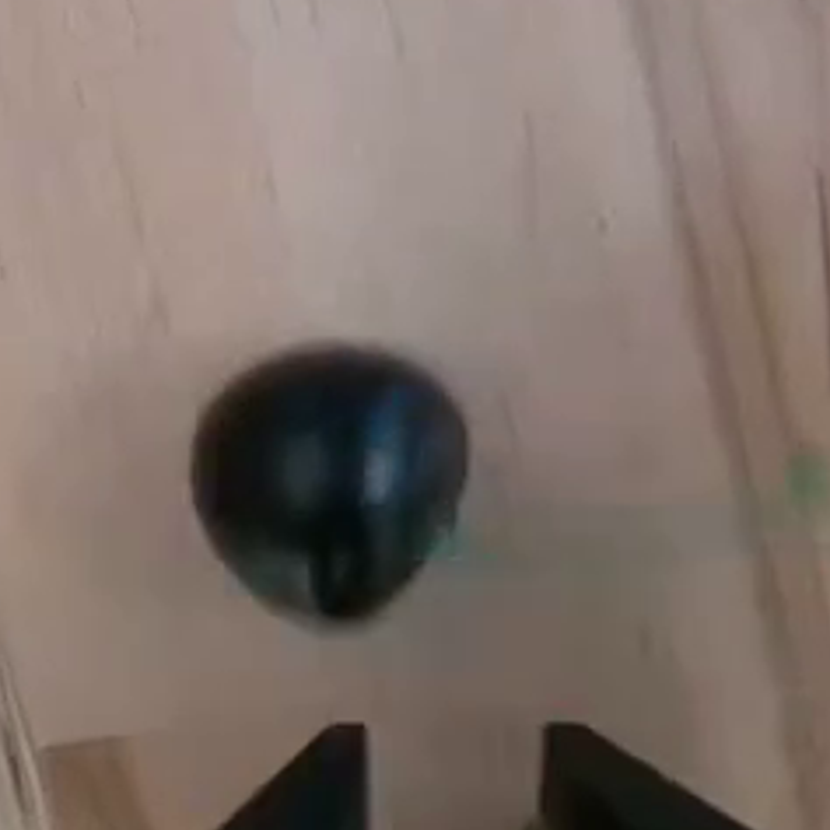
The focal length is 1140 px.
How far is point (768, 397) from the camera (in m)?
0.102
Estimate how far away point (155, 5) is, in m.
0.111
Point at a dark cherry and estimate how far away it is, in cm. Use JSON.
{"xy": [330, 436], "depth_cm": 10.0}
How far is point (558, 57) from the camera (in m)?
0.101
